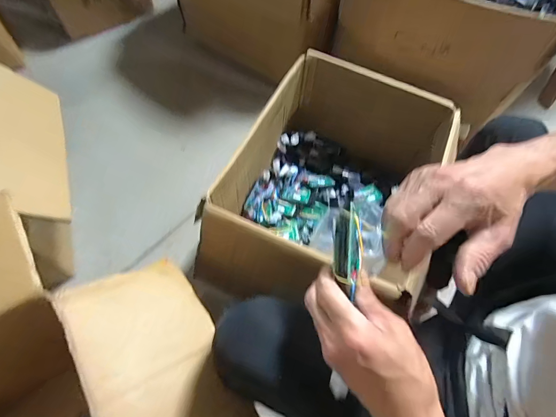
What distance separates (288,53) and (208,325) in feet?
3.557

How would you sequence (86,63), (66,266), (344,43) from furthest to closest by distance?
(86,63)
(344,43)
(66,266)

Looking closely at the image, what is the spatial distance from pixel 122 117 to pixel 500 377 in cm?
132.2

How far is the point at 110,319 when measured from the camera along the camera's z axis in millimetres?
482

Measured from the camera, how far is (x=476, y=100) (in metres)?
0.933

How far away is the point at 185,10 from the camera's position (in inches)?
47.80

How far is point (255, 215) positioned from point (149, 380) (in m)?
0.492

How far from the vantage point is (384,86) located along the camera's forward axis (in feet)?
2.694

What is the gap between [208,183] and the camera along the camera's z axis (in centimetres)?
126.9

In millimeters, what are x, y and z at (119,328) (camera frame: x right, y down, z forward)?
(-249, 188, 482)

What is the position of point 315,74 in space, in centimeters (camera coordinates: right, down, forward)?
(10.2, -36.8, 84.1)

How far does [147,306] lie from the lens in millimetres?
518

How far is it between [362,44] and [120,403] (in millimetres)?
1219

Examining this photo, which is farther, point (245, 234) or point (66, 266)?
point (66, 266)

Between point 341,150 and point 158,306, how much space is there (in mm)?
793

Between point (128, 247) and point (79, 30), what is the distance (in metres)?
1.023

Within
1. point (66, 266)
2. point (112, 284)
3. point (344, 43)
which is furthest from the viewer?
point (344, 43)

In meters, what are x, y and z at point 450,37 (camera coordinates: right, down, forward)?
(0.444, -0.442, 0.791)

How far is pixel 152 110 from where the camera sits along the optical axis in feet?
3.925

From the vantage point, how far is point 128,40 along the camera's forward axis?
123.6 cm

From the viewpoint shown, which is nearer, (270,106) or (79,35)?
(270,106)

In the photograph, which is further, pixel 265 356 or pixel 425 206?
pixel 265 356

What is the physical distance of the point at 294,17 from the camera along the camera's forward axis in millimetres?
1078
